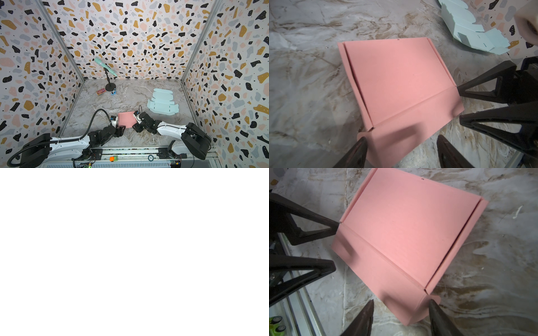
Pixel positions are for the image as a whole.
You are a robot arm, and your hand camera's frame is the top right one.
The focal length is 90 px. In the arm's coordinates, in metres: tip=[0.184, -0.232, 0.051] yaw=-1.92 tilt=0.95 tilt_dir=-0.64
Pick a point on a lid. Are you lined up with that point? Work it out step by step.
Lid: at (397, 78)
Going straight down, the gripper lands at: (398, 142)
Gap right in the image ≈ -0.004 m
Gap up in the image ≈ 0.069 m
Image right, in the arm's axes = (cos(yaw), sin(yaw)) = (cos(-1.92), sin(-1.92)) = (-0.342, -0.940)
Image up, in the arm's axes = (-sin(yaw), cos(yaw)) = (0.940, -0.342)
Move = gap right * image right + gap up * image up = -0.004 * (-0.342, -0.940) + 0.069 * (0.940, -0.342) = (0.066, -0.020) m
Target = tip + move = (0.184, -0.232) + (0.066, -0.020) = (0.250, -0.252) m
Length of the move = sqrt(0.066^2 + (-0.020)^2) = 0.069 m
Lined up (within 0.02 m)? 0.069 >= 0.02, so no
